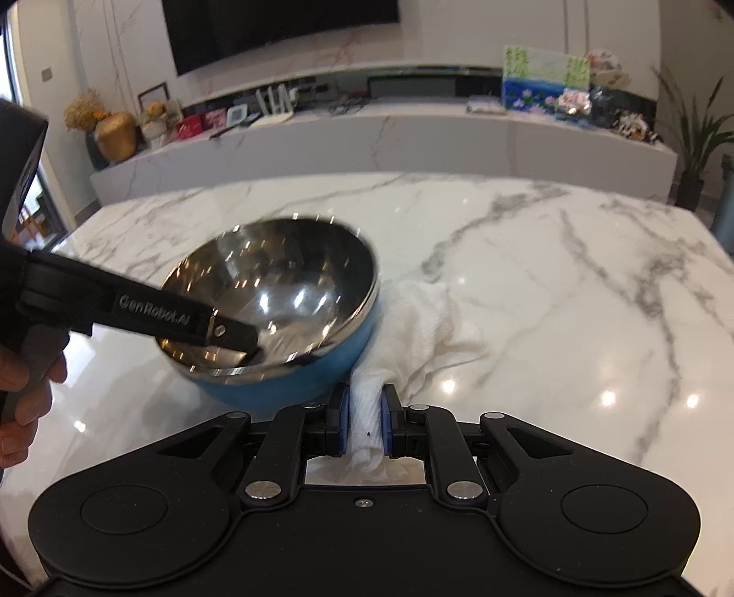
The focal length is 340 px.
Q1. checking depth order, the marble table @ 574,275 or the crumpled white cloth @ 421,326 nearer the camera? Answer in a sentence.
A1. Of the marble table @ 574,275 and the crumpled white cloth @ 421,326, the camera is closer to the crumpled white cloth.

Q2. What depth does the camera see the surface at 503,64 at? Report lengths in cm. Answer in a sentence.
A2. The z-distance from the camera to the surface at 503,64 is 109.0 cm.

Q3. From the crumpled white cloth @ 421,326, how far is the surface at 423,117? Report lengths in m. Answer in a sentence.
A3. Measured point to point, the crumpled white cloth @ 421,326 and the surface at 423,117 are 1.244 m apart.

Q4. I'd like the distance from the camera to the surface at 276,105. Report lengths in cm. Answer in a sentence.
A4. The distance from the camera to the surface at 276,105 is 139.9 cm.

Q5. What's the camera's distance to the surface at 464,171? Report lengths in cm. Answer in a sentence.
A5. The camera sees the surface at 464,171 at a depth of 125.0 cm.

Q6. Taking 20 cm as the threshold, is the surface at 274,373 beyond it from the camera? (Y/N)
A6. N

